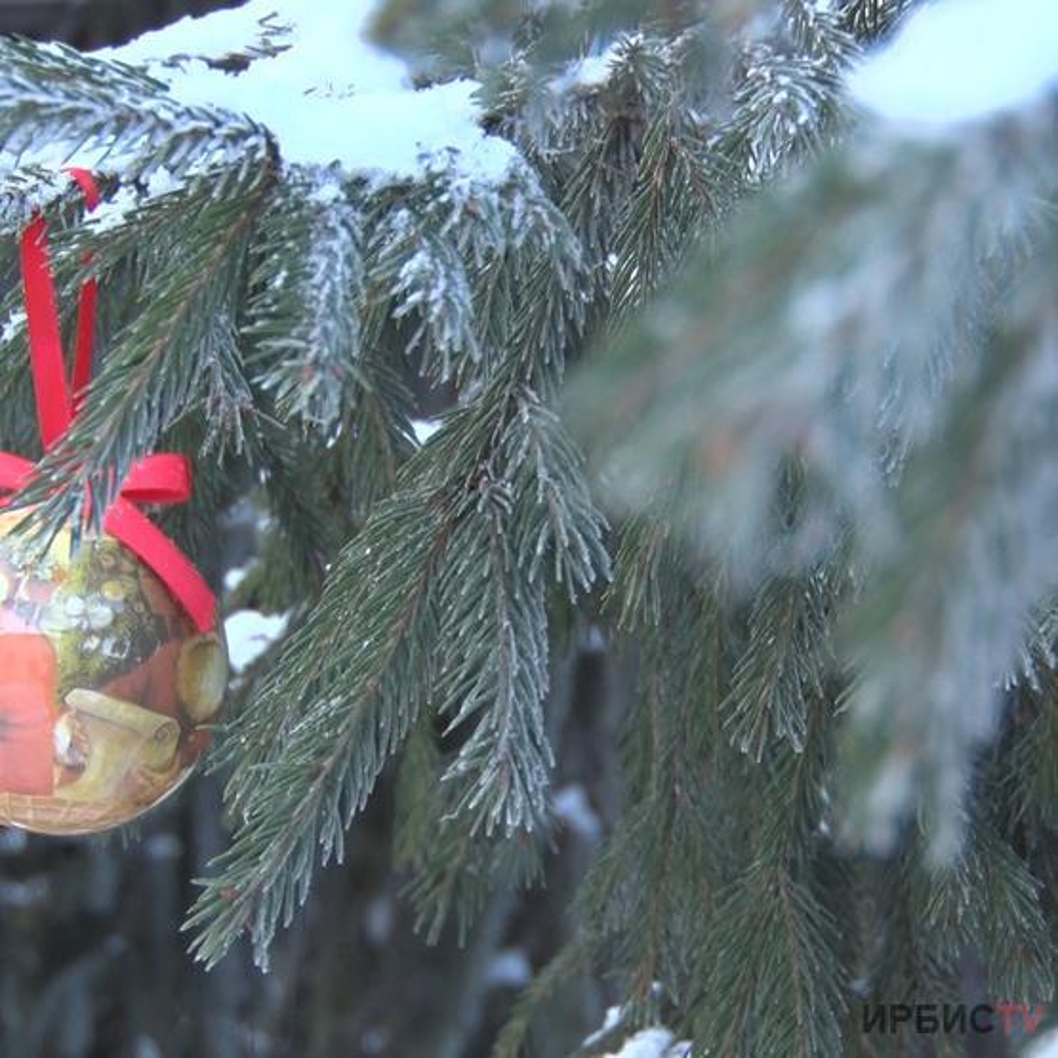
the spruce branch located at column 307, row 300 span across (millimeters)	30
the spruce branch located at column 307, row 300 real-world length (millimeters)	70
